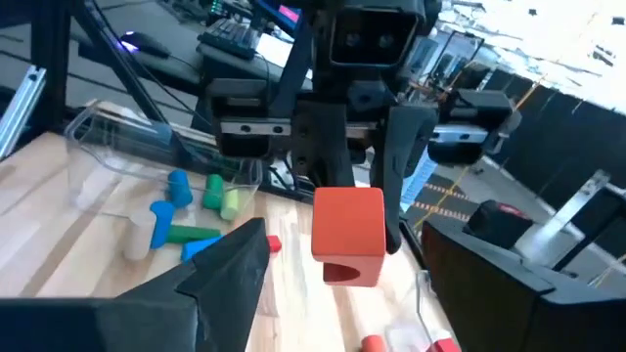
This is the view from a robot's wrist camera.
Operator: Horizontal alignment with the red block at (279, 244) requires moving which way, left or right?
Robot: left
Operator: Lateral shift needed to align the end effector with the orange arch block at (348, 206)?
Robot: right: 0.2 cm
Operator: From the tips of the fingers, how far forward along the approach axis is the red block at (279, 244)?
Robot: 34.7 cm
Operator: How much does the wrist need to advance for the fingertips to be even with the orange arch block at (348, 206)?
Robot: 2.3 cm
